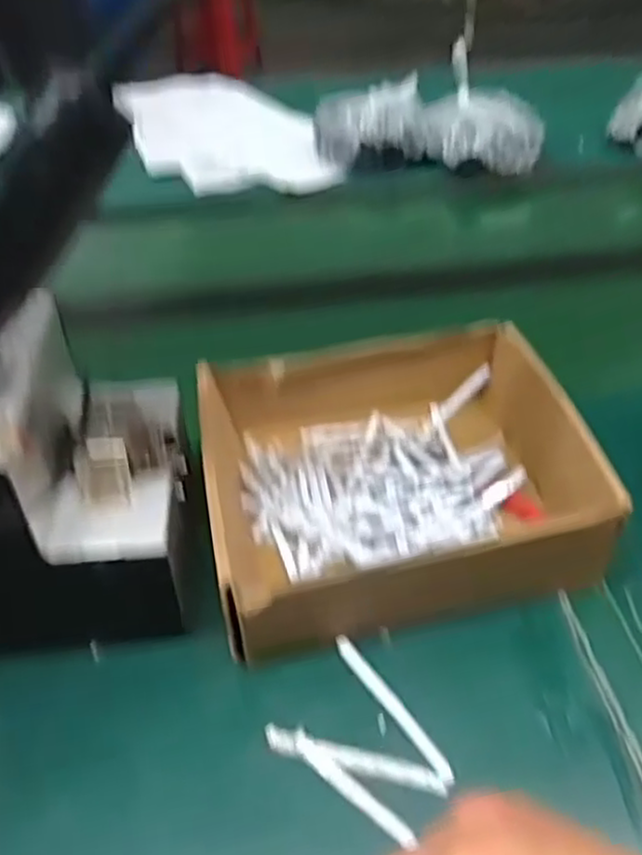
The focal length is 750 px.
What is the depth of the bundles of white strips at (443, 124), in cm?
89.9
